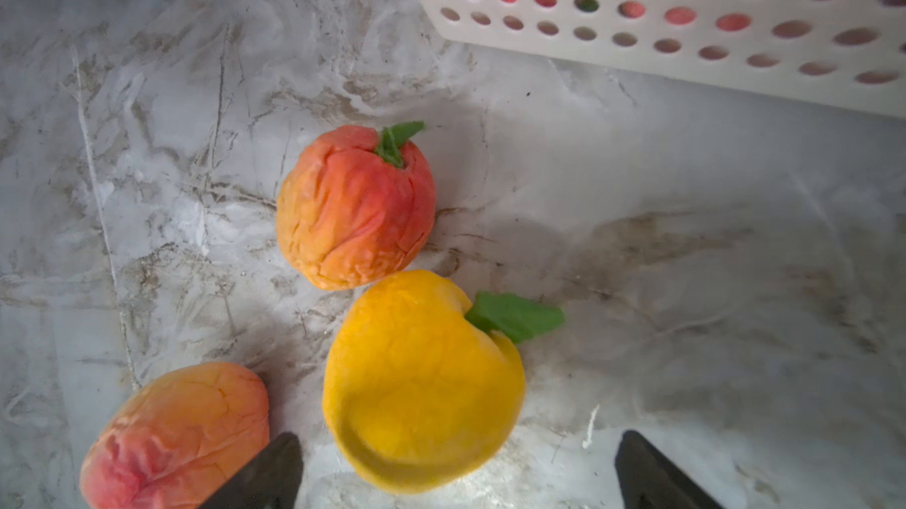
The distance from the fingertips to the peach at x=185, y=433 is 5.0 inches.
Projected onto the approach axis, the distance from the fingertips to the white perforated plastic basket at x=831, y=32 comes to 1.8 inches.
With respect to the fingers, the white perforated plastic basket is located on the right.
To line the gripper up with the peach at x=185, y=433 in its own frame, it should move 4.6 inches to the left and 1.5 inches down.
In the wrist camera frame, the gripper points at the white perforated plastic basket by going up.
